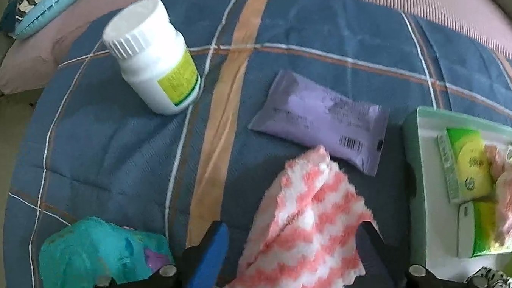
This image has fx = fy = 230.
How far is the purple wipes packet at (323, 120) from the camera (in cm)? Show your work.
Physical size ≈ 10.1 cm
Edge pixels: (266, 99), (382, 143)
Size in the image = sqrt((382 - 266)^2 + (143 - 99)^2) = 124 px
Distance from the camera = focal length * physical size / size in the image = 230 * 10.1 / 124 = 18.7 cm
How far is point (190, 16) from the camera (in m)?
0.23
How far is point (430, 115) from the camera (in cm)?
16.4
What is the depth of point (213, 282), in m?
0.08
